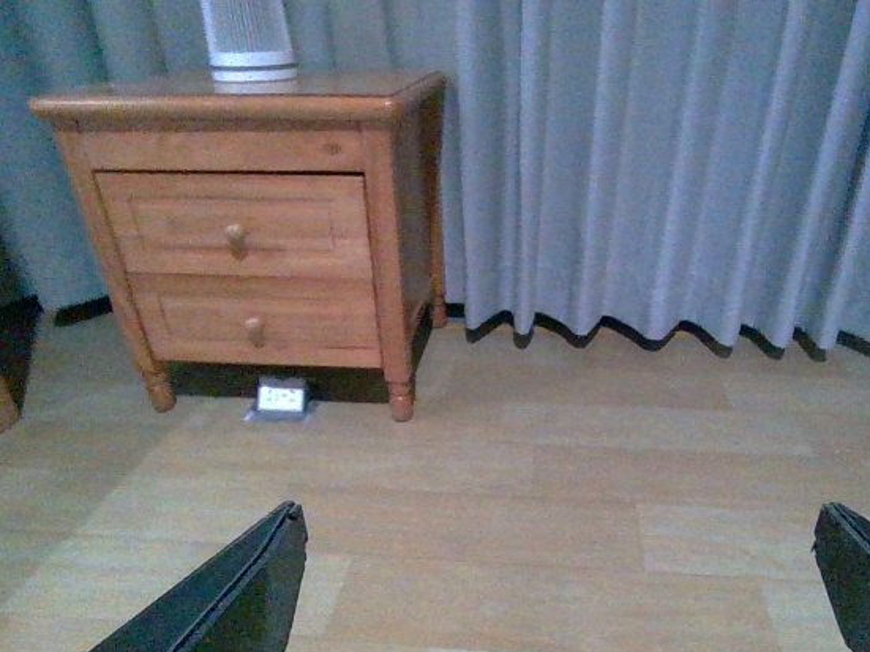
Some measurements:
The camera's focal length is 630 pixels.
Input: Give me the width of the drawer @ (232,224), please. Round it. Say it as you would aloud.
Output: fourteen centimetres
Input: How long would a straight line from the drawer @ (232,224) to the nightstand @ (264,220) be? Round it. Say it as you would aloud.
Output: five centimetres
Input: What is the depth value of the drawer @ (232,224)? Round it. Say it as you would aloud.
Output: eighty-six centimetres
